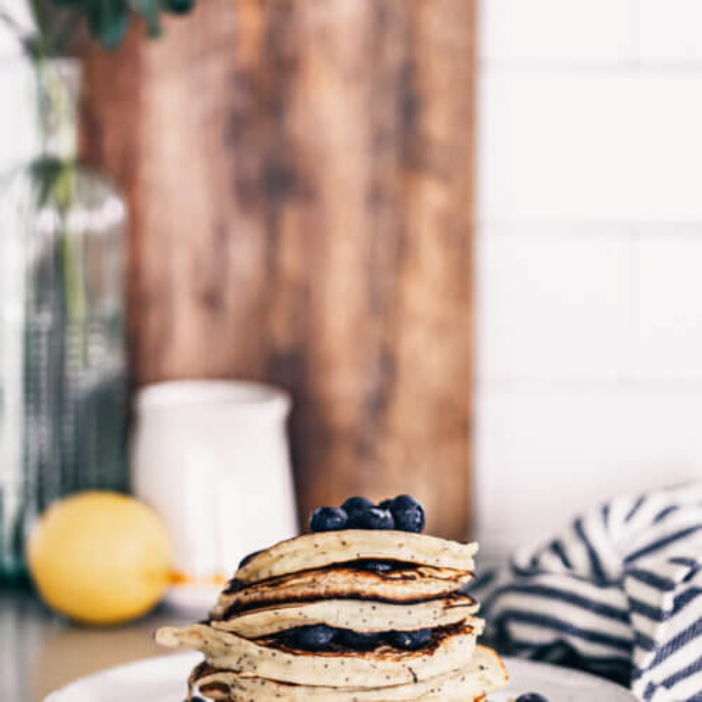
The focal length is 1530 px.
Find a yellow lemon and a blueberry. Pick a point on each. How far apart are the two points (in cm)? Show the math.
Yellow lemon: pixel (100, 558), depth ≈ 68.2 cm
Blueberry: pixel (312, 636), depth ≈ 53.0 cm
Gap in the image plane ≈ 9.9 cm
Depth gap = 68.2 − 53.0 = 15.2 cm
Total distance = √(gap in the image plane² + depth gap²) = √(9.9² + 15.2²) = 18.1 cm
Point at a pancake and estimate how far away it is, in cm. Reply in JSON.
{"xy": [327, 663], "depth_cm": 52.6}
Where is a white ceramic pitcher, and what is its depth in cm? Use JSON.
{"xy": [214, 476], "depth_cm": 71.0}
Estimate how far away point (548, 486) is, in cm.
78.0
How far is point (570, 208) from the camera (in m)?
0.766
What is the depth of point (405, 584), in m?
0.535
